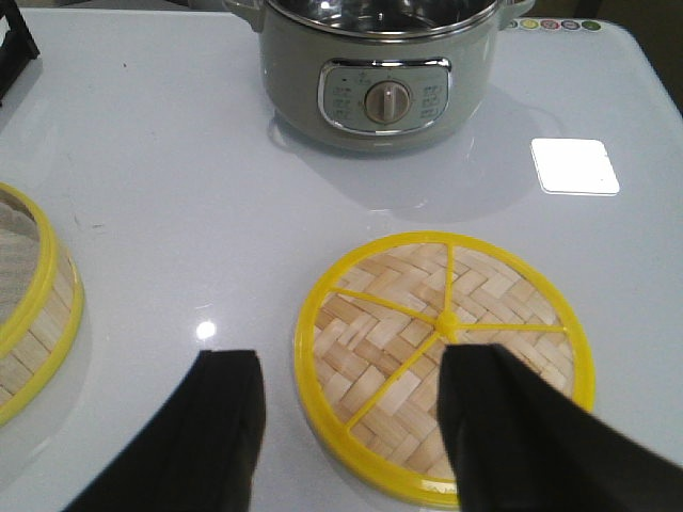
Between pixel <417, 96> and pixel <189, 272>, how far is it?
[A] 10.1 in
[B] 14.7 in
[A] 10.1 in
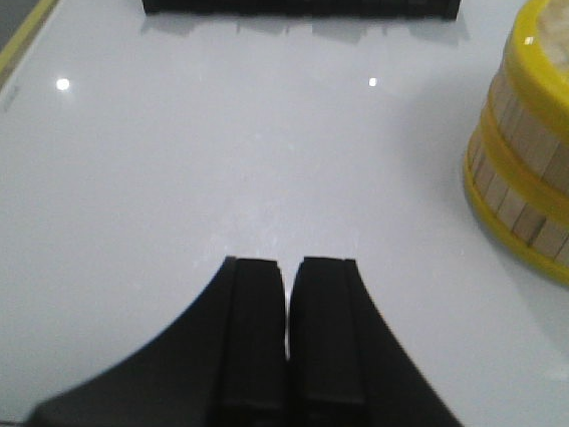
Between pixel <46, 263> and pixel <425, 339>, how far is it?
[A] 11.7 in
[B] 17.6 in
[A] 11.7 in
